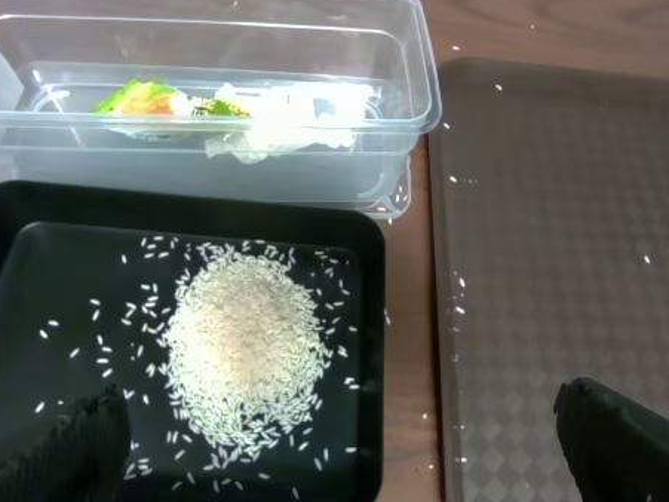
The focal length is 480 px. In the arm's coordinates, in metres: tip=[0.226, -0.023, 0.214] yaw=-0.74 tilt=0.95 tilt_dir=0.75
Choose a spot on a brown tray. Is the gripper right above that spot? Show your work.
Brown tray: at (619, 244)
Spot straight below the gripper: (297, 465)
Offset right in the picture ~ 0.251 m
Offset up in the picture ~ 0.163 m
Picture right, in the arm's axes = (cos(yaw), sin(yaw)) = (cos(-0.74), sin(-0.74)) = (0.738, -0.674)
Picture up, in the arm's axes = (-sin(yaw), cos(yaw)) = (0.674, 0.738)
Move = offset right * picture right + offset up * picture up = 0.251 * (0.738, -0.674) + 0.163 * (0.674, 0.738) = (0.295, -0.049) m
Target = tip + move = (0.226, -0.023) + (0.295, -0.049) = (0.521, -0.072) m
Length of the move = sqrt(0.295**2 + (-0.049)**2) = 0.299 m
Lined up (within 0.02 m)? 0.299 >= 0.02, so no
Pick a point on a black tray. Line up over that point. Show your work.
Black tray: at (45, 236)
Spot straight below the gripper: (297, 465)
Offset right in the picture ~ -0.188 m
Offset up in the picture ~ 0.145 m
Picture right, in the arm's axes = (cos(yaw), sin(yaw)) = (cos(-0.74), sin(-0.74)) = (0.738, -0.674)
Picture up, in the arm's axes = (-sin(yaw), cos(yaw)) = (0.674, 0.738)
Move = offset right * picture right + offset up * picture up = -0.188 * (0.738, -0.674) + 0.145 * (0.674, 0.738) = (-0.041, 0.234) m
Target = tip + move = (0.226, -0.023) + (-0.041, 0.234) = (0.185, 0.211) m
Length of the move = sqrt((-0.041)**2 + 0.234**2) = 0.238 m
Already lined up (within 0.02 m)? 0.238 >= 0.02, so no
